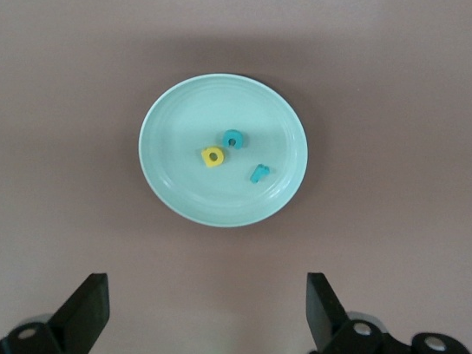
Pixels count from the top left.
The physical width of the green plate comes out to 194 millimetres.
Looking through the camera, the green plate is about 396 millimetres away.
